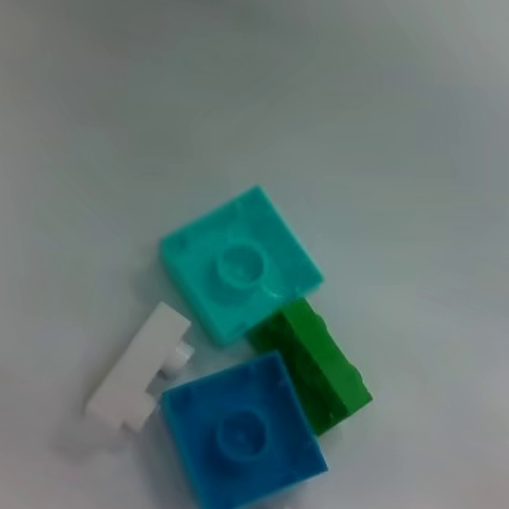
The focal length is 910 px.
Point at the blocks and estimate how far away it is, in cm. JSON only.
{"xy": [241, 263], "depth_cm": 23.7}
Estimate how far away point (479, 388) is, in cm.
24.3
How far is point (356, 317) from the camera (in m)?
0.245
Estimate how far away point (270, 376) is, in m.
0.227
